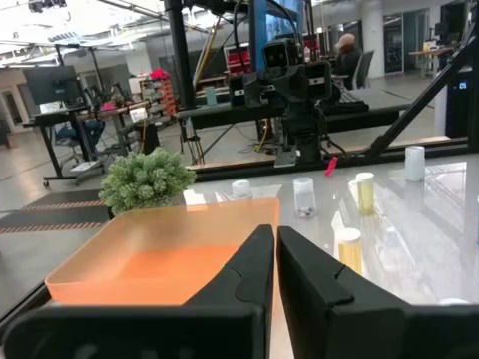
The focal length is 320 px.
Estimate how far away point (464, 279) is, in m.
0.304
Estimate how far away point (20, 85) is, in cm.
454.1
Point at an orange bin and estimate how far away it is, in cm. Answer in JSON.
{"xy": [162, 248], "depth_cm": 48.4}
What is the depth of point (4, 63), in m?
4.471
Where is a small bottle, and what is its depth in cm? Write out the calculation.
Pixel: (366, 200)
Edge pixels: (364, 173), (364, 213)
Size in the image = 213 - 173 = 40 px
Physical size ≈ 6.0 cm
Depth = focal length · physical size / size in the image = 320 · 6.0 / 40 = 48.0 cm
